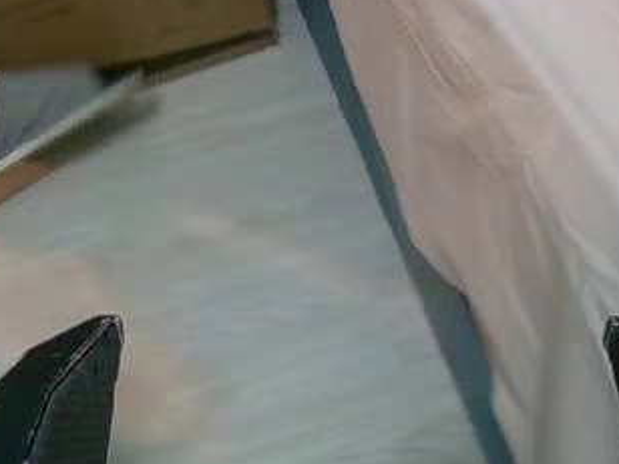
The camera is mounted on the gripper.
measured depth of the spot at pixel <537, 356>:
0.449 metres
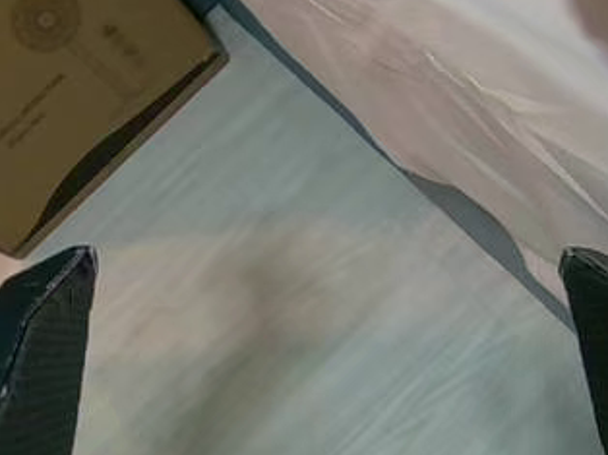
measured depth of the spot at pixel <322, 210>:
0.947 metres
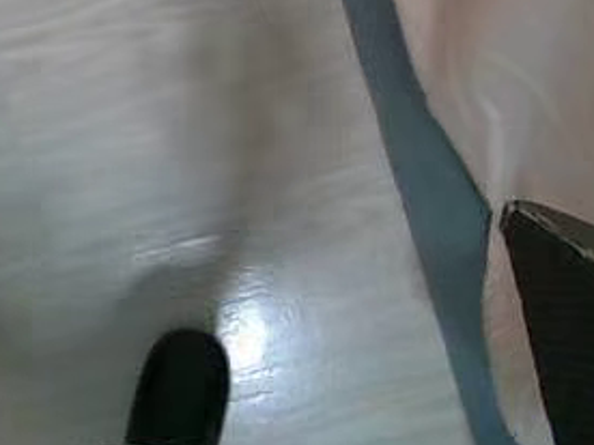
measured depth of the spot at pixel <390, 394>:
0.692 metres
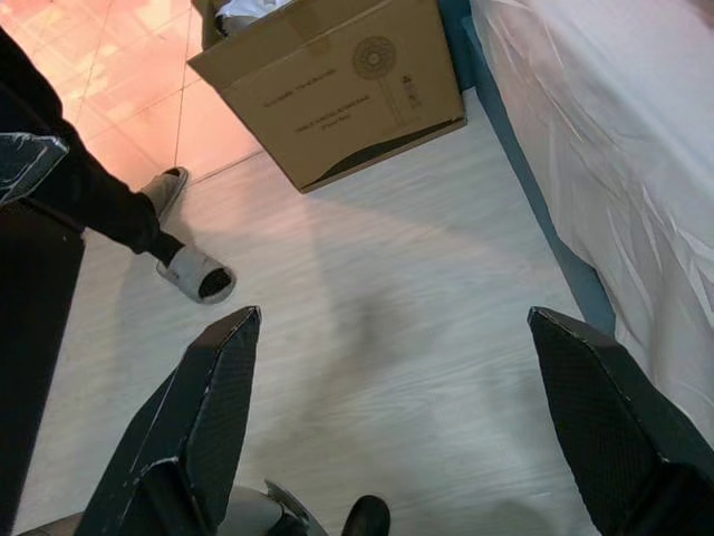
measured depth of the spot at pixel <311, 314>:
0.927 metres
